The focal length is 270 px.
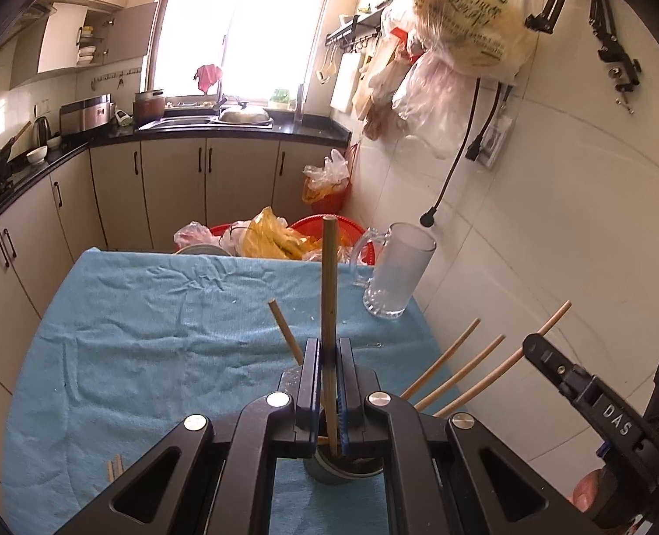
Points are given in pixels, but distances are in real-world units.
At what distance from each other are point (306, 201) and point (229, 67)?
1179 mm

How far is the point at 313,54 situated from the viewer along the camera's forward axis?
1319mm

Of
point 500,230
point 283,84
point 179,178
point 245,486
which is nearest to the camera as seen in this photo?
point 245,486

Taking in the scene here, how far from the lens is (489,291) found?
1.483 ft

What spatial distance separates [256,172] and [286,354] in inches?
44.72

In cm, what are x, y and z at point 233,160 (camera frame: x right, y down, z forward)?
(-47.7, -53.3, 120.4)

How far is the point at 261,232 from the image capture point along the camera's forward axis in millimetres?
762

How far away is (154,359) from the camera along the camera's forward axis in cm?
29.3

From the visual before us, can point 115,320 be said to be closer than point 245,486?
No

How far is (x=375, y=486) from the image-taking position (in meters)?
0.231

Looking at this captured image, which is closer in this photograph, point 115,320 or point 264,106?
point 115,320

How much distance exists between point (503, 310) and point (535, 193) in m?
0.218

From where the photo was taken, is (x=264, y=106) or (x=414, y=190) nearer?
(x=414, y=190)

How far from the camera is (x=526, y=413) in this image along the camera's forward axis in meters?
0.318

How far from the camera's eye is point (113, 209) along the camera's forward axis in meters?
1.164

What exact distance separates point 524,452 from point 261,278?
0.582 meters

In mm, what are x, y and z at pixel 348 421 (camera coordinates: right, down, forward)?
(6, 49, 75)

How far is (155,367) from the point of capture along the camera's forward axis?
0.284 meters

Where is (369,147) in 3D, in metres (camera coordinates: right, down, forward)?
(0.162, -0.489, 1.013)

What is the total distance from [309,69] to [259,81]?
34.0 centimetres

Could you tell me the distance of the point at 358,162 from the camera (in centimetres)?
113.1

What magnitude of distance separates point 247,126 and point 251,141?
9.8 cm

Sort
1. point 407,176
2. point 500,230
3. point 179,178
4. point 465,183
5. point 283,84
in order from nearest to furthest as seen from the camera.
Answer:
1. point 500,230
2. point 465,183
3. point 407,176
4. point 179,178
5. point 283,84
